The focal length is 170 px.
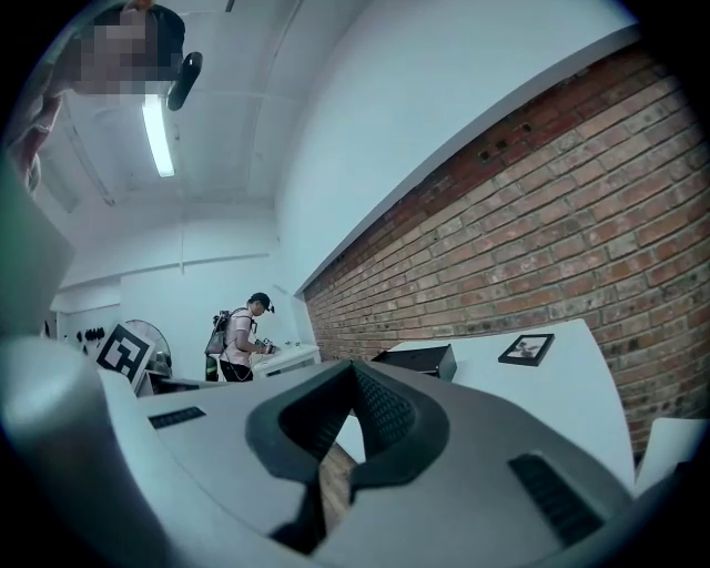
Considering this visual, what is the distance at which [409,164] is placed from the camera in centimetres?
55.0

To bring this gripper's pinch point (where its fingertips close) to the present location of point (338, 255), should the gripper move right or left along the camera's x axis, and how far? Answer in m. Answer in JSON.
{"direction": "left", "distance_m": 0.134}

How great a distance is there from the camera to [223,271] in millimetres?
1939

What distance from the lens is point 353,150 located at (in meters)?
0.791

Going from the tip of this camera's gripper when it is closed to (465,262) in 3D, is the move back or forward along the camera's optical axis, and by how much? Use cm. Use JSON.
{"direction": "forward", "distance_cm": 47.3}

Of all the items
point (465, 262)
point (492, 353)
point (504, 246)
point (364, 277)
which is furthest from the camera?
point (364, 277)

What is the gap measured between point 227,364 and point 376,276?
1.489 m

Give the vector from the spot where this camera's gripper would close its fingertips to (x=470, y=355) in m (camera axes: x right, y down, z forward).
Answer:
(0.376, 0.187, 0.346)

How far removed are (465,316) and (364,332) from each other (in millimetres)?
749

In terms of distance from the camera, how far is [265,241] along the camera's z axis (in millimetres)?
2354

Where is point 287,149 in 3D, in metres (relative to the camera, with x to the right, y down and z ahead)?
(-0.875, -1.688, 1.735)

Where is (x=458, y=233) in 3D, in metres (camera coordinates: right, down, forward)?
(0.400, -0.186, 0.584)

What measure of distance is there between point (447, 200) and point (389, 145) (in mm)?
340

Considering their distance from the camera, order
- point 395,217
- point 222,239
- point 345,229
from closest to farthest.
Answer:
point 395,217
point 345,229
point 222,239

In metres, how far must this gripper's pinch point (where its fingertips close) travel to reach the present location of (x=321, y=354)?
2.243

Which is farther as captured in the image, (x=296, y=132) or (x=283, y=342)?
(x=283, y=342)

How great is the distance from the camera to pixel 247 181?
2018mm

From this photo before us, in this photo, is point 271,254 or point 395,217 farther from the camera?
point 271,254

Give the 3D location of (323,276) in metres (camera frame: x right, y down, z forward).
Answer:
(-0.328, -0.042, 1.650)

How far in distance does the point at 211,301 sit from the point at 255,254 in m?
0.888

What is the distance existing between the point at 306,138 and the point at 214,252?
6.245 feet

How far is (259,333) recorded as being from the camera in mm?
1948

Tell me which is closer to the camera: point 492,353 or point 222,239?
point 492,353

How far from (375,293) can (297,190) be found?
1338 millimetres

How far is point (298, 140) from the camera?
4.638 ft

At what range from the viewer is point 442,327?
0.696m

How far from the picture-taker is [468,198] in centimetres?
52.2
